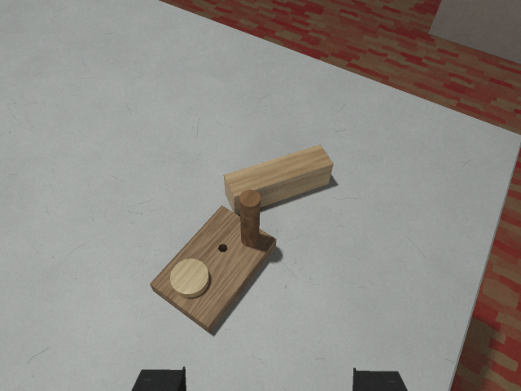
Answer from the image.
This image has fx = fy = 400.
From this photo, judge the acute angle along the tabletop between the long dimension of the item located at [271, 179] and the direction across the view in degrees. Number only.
23
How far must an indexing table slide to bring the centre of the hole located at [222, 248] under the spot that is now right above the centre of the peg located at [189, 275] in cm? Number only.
3.6
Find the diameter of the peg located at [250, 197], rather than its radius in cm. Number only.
1.5
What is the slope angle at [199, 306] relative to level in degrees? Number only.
0
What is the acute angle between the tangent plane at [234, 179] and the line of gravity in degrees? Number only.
90
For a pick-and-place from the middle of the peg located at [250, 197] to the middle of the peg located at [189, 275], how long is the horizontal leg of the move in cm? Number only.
5.7
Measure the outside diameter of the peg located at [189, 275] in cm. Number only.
2.8
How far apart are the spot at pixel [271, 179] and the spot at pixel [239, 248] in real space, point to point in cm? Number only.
6.6
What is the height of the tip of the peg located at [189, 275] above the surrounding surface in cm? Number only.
0.7
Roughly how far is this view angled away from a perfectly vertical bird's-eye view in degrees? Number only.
35
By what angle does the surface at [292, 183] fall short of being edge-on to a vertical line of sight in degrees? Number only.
0
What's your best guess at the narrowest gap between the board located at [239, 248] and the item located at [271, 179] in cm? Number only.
0.5
